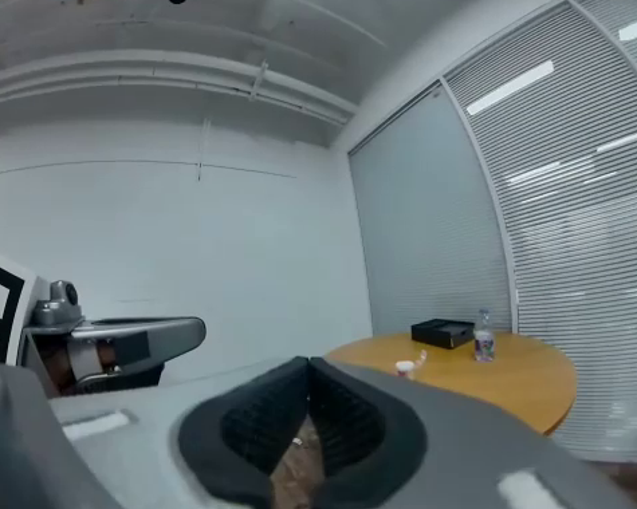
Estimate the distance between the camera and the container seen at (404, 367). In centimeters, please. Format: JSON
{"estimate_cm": 54}
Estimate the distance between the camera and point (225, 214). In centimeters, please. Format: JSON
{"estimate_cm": 150}
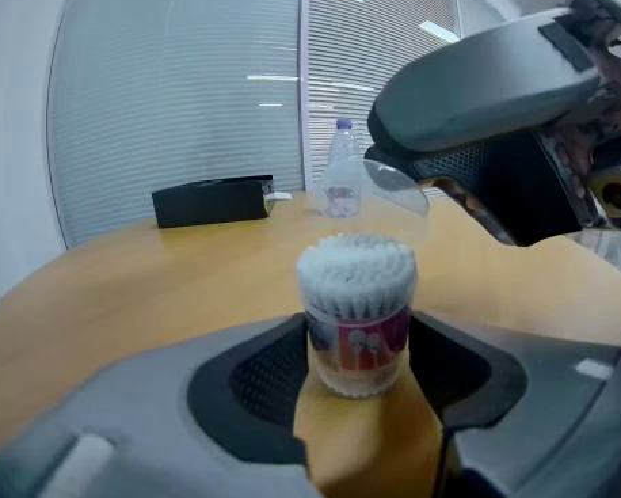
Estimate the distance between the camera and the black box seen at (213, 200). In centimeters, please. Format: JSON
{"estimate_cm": 41}
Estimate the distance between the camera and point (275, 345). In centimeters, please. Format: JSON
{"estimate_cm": 7}
